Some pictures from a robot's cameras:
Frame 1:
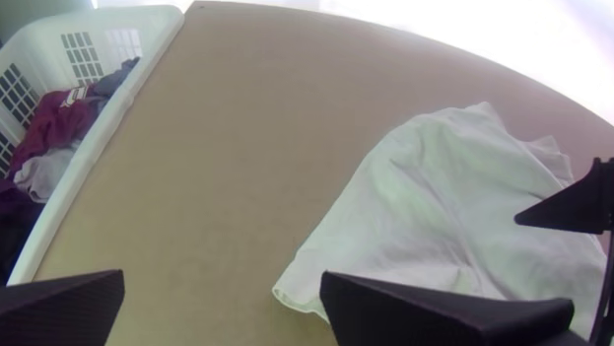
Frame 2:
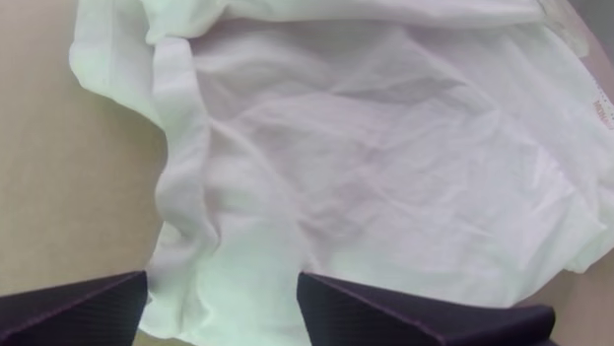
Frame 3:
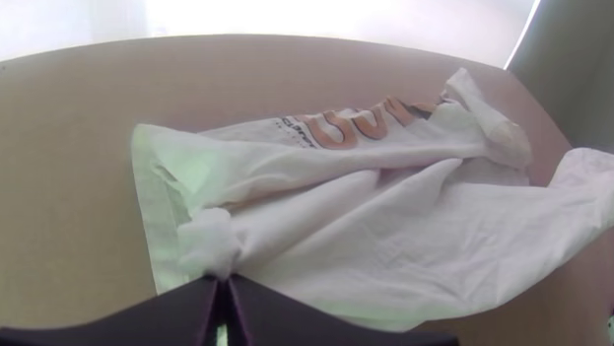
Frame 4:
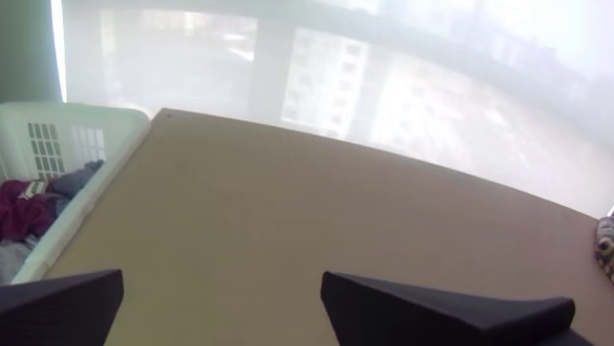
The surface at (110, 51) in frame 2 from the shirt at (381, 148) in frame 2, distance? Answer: The actual distance between the surface at (110, 51) in frame 2 and the shirt at (381, 148) in frame 2 is close to 5.7 in.
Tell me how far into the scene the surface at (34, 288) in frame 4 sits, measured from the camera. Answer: Looking through the camera, the surface at (34, 288) in frame 4 is about 2.1 in away.
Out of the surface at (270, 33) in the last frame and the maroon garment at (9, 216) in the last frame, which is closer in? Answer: Between the surface at (270, 33) in the last frame and the maroon garment at (9, 216) in the last frame, the one that comes first in depth is the maroon garment at (9, 216) in the last frame.
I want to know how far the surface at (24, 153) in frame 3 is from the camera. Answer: The estimated depth of the surface at (24, 153) in frame 3 from the camera is 11.0 in.
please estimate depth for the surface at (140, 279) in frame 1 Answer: The camera depth at the surface at (140, 279) in frame 1 is 10.2 in.
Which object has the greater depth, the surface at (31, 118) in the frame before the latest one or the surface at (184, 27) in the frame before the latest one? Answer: Depth comparison of the surface at (31, 118) in the frame before the latest one and the surface at (184, 27) in the frame before the latest one: the farther is the surface at (184, 27) in the frame before the latest one.
